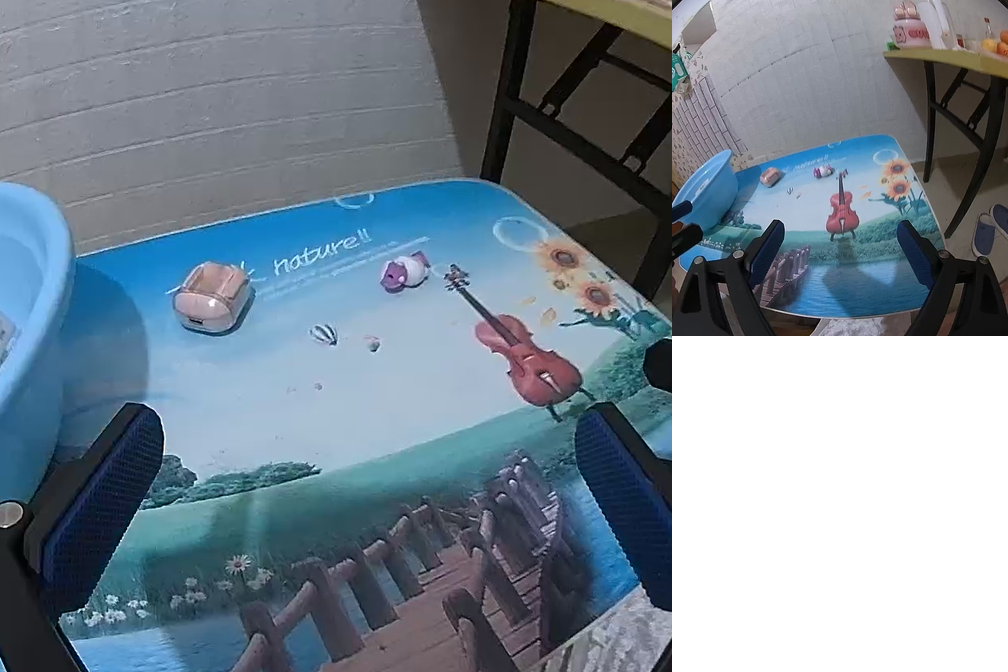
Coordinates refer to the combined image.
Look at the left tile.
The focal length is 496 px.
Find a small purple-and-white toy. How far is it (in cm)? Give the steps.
Location: (405, 273)
Endpoints: (381, 279), (429, 265)
Size in the image = √((429 - 381)² + (279 - 265)²) = 50 px
Real size ≈ 3.4 cm
Distance = focal length · real size / size in the image = 496 · 3.4 / 50 = 33.7 cm
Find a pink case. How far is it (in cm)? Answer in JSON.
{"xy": [211, 297], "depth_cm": 27.6}
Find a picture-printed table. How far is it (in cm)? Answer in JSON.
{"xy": [370, 491], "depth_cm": 21.2}
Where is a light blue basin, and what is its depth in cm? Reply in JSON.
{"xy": [47, 232], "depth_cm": 20.1}
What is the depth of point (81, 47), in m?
0.58
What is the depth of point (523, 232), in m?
0.40
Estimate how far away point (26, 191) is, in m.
0.23
